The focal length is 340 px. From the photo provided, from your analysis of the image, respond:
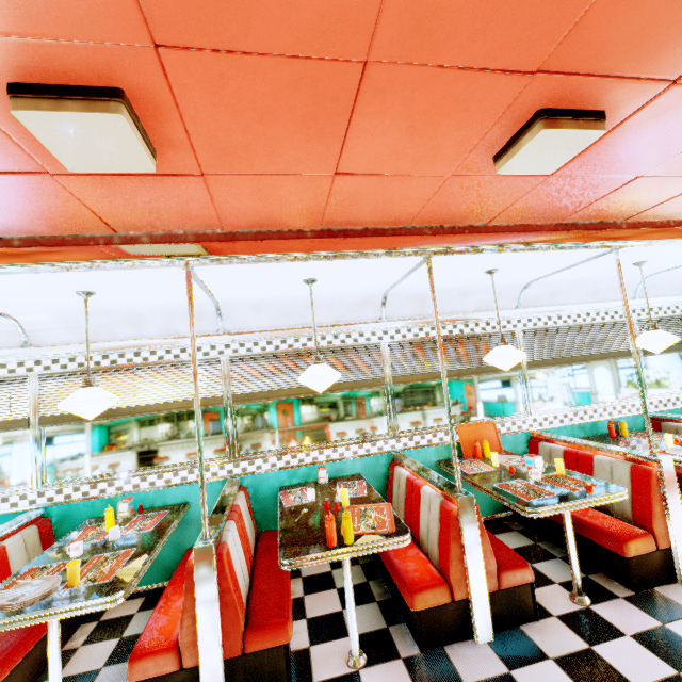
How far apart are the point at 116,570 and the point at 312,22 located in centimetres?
341

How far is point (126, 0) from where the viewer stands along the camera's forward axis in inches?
35.9

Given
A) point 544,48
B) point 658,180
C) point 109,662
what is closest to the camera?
point 544,48

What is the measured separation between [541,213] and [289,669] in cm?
382

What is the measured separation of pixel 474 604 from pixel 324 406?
2399 millimetres

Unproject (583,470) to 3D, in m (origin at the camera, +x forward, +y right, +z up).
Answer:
(3.80, 2.70, -1.44)

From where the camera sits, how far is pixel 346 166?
5.83ft

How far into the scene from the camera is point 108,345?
378cm

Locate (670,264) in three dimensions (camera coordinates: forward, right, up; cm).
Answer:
(445, 430, 99)

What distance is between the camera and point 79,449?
12.4ft

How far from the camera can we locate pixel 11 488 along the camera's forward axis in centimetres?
361

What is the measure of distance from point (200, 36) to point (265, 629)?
10.8 ft

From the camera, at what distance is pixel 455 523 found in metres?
2.74

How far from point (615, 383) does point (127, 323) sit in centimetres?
666

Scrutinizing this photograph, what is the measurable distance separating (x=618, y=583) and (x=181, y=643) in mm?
3711

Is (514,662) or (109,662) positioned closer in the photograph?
(514,662)

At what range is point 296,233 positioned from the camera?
244 centimetres

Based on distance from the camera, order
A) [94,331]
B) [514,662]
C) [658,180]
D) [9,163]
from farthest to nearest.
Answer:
[94,331], [514,662], [658,180], [9,163]

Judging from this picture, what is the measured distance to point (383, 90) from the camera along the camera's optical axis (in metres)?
1.31

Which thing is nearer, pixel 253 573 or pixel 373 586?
pixel 253 573

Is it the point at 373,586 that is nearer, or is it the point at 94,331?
the point at 373,586

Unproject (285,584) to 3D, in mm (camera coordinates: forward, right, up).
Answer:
(2879, -472, -2056)

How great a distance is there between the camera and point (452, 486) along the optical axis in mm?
2975
